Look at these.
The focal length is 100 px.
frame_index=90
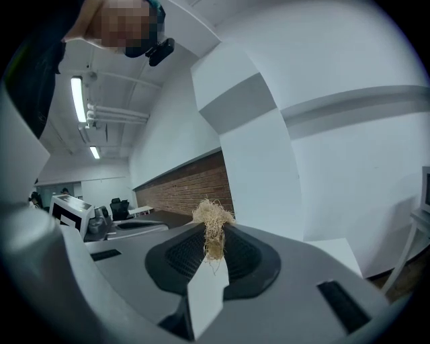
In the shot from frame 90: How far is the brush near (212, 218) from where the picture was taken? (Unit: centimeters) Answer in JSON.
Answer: {"value_cm": 9.9}
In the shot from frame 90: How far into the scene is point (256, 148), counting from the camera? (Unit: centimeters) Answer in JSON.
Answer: {"value_cm": 51.6}
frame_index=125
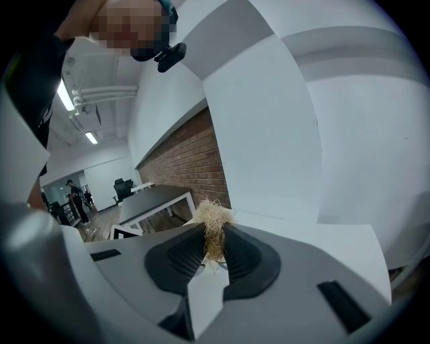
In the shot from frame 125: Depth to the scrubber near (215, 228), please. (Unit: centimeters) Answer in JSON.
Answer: {"value_cm": 9.7}
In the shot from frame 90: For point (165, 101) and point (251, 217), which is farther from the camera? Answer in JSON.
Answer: {"value": "point (165, 101)"}
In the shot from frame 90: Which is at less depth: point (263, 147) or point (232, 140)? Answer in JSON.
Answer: {"value": "point (263, 147)"}
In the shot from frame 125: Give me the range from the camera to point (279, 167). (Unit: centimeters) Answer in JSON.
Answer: {"value_cm": 32.3}
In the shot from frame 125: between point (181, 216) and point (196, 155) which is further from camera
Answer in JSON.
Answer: {"value": "point (181, 216)"}
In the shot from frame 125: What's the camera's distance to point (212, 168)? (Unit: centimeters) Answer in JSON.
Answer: {"value_cm": 84.2}
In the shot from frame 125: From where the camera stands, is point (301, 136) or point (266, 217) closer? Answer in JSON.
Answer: {"value": "point (301, 136)"}
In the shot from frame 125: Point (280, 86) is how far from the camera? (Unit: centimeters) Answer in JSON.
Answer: {"value_cm": 23.1}
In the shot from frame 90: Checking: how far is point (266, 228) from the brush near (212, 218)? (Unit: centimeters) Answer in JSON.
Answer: {"value_cm": 57.2}
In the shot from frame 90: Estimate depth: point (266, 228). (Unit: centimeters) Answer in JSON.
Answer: {"value_cm": 50.7}
